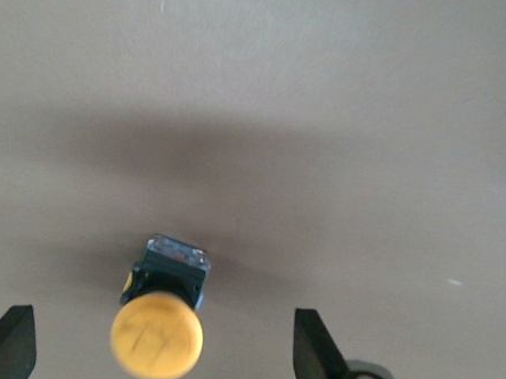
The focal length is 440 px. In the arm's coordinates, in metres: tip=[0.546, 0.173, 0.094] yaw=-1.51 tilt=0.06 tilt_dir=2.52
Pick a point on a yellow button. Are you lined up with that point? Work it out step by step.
Yellow button: at (155, 329)
Spot straight below the gripper: (172, 297)
Offset right in the image ≈ -0.007 m
Offset up in the image ≈ -0.012 m
Image right, in the arm's axes = (cos(yaw), sin(yaw)) = (cos(-1.51), sin(-1.51)) = (0.061, -0.998)
Image up, in the arm's axes = (-sin(yaw), cos(yaw)) = (0.998, 0.061)
Move = offset right × image right + offset up × image up = -0.007 × (0.061, -0.998) + (-0.012) × (0.998, 0.061) = (-0.012, 0.006) m
Target = tip + move = (0.546, 0.173) + (-0.012, 0.006) = (0.534, 0.179) m
Distance to move = √((-0.012)² + 0.006²) = 0.013 m
Lined up (within 0.02 m)? 0.013 < 0.02, so yes
